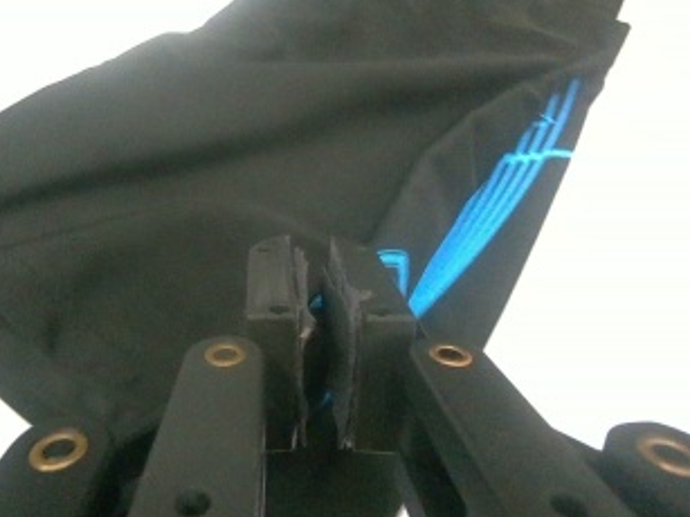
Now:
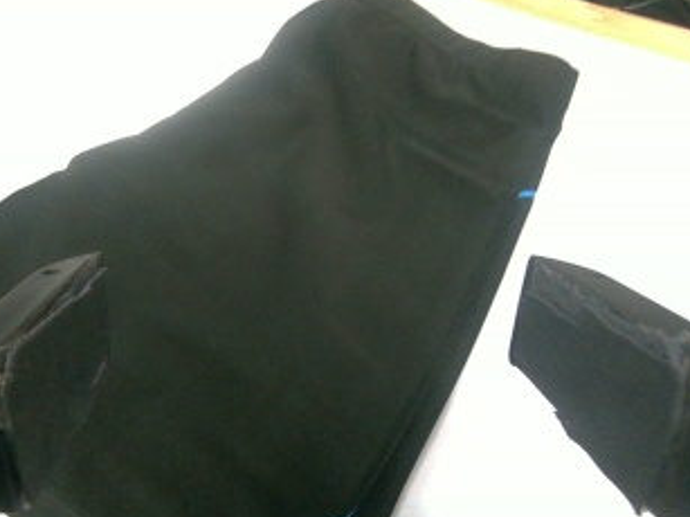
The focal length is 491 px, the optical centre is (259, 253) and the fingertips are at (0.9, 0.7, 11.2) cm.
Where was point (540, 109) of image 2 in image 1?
[601, 27]
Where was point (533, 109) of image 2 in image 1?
[594, 27]
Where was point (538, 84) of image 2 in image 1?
[600, 1]
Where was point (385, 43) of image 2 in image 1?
out of view
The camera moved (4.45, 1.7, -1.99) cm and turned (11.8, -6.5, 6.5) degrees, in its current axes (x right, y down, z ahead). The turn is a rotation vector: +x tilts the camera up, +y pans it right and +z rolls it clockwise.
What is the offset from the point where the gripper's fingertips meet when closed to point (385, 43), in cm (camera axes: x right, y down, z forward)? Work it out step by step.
Match in image 1: out of view, so can't triangulate
Depth by eye ≈ 31.3 cm
Right of the camera = (x - centre x) * depth / focal length = (385 - 259) * 31.3 / 491 = 8.0 cm
Down from the camera = (y - centre y) * depth / focal length = (43 - 253) * 31.3 / 491 = -13.4 cm
From the fingertips = (right, down, depth) - fingertips = (8.0, -13.4, 31.3) - (0.9, 0.7, 11.2) = (7.1, -14.1, 20.1) cm
Between the fingers? no
